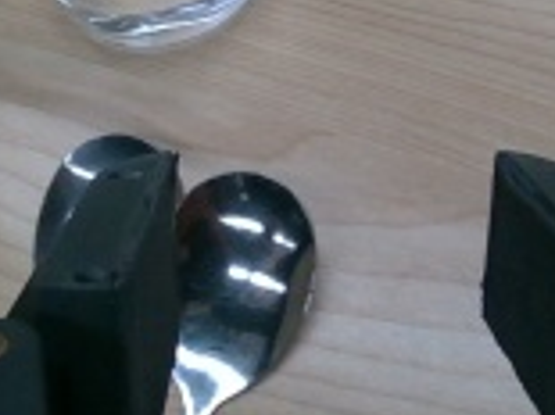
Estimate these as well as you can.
the spoons seen at (230, 277) camera depth = 0.166m
farther one between the spot at (345, 352) and the spot at (281, 55) = The spot at (281, 55)
the spot at (198, 295) z-depth = 0.169m
farther from viewpoint the spot at (298, 223) vs the spot at (417, 105) = The spot at (417, 105)
distance from camera to the spot at (41, 227) = 0.185m
the spot at (377, 384) distance from lens = 0.174m
